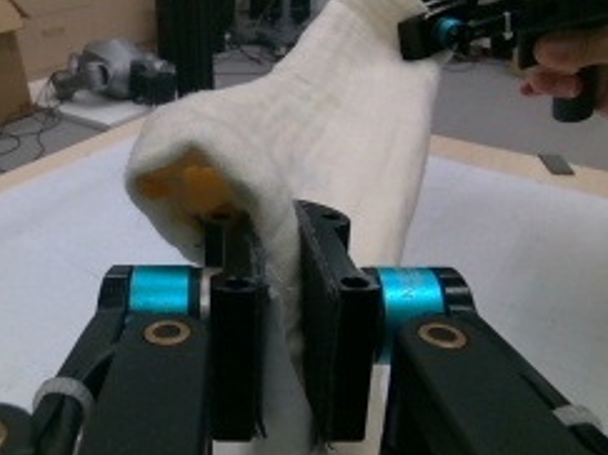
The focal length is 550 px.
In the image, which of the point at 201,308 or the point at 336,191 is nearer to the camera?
the point at 201,308

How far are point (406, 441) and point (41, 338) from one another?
0.951ft

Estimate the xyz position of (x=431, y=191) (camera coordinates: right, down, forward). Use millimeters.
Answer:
(108, -32, 494)

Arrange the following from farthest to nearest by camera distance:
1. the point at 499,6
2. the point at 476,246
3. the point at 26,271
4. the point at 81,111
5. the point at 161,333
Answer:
the point at 81,111
the point at 476,246
the point at 26,271
the point at 499,6
the point at 161,333

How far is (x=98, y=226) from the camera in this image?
418 millimetres

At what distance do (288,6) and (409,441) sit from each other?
3763mm

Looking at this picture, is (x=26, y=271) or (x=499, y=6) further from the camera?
(x=26, y=271)

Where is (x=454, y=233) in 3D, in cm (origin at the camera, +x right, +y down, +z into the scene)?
(11.2, 0.5, 43.6)

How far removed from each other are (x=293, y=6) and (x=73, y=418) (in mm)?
3892

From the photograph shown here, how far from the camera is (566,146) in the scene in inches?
94.18

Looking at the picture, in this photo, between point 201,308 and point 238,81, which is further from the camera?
point 238,81

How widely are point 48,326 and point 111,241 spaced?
9.9 cm

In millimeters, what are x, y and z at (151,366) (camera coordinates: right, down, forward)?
(-18, 16, 62)

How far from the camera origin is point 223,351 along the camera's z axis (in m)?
0.081

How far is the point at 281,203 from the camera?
0.345 ft

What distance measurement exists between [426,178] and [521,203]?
0.080 meters

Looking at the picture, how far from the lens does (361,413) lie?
86mm

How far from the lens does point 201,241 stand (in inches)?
4.63

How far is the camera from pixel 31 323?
317 millimetres

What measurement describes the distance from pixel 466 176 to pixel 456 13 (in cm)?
22.7

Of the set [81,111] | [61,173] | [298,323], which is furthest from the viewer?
[81,111]

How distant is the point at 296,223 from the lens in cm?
10.9

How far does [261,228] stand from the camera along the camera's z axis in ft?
0.341
